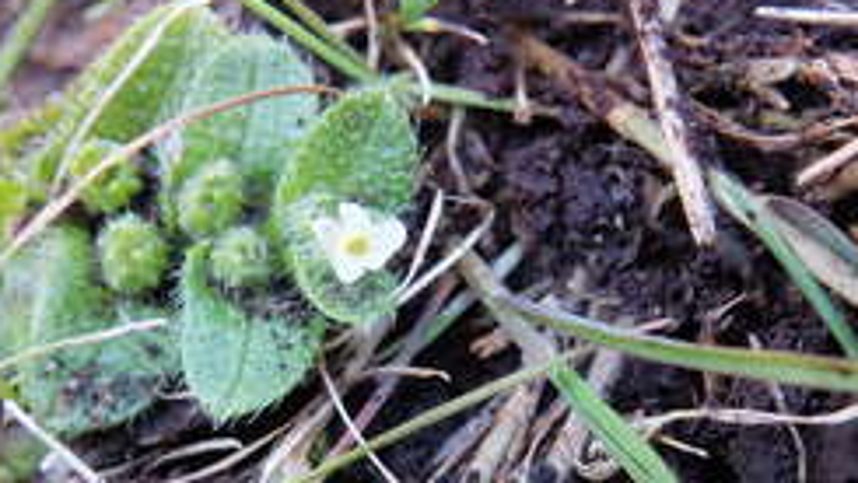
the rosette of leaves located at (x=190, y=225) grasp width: 2.5 cm
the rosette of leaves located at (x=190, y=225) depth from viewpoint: 10.4 cm
